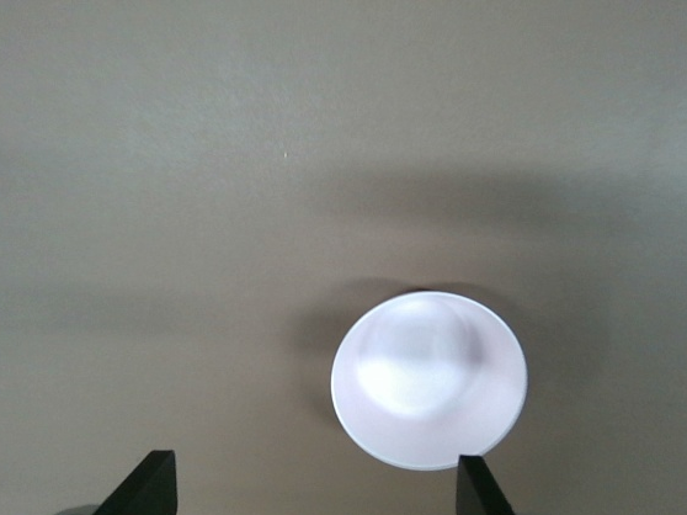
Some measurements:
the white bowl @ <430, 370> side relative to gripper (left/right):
Right.
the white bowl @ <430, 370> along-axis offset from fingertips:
0.162 meters.
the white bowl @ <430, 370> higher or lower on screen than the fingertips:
Higher.
